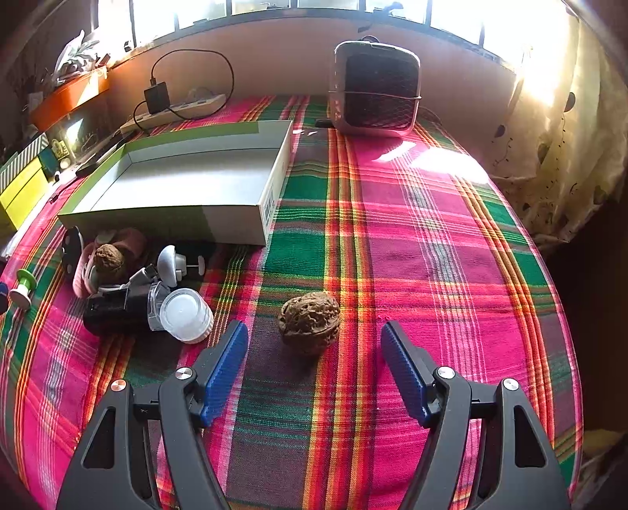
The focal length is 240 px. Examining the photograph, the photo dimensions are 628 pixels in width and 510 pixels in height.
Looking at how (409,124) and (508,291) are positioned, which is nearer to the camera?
(508,291)

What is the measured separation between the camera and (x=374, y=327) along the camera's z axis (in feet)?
0.416

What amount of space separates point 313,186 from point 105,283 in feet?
0.620

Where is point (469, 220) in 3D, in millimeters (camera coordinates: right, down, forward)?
(145, -40, 188)

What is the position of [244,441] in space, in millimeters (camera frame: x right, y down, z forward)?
(-32, 84, 88)

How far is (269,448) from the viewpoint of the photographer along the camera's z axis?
0.285 feet

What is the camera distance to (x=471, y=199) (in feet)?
0.687

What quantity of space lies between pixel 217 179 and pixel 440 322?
22.1cm

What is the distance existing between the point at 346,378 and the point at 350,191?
15.2 cm

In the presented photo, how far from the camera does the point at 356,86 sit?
22.4 cm

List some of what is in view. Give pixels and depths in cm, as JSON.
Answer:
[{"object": "plaid tablecloth", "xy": [412, 243], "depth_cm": 16.6}, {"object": "lone walnut", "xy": [309, 322], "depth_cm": 10.1}, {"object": "white cap", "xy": [185, 316], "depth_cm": 11.0}, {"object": "black gadget", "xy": [118, 310], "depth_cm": 10.3}, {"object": "shallow open box", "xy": [236, 225], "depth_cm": 14.7}]

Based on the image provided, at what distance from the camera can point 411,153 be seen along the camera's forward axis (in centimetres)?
26.3

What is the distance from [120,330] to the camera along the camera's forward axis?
0.108 meters

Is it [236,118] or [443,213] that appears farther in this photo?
[236,118]

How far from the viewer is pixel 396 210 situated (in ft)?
0.615

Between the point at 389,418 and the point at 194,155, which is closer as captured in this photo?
the point at 389,418

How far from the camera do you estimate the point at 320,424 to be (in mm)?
95

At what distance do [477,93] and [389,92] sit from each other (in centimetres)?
36.7
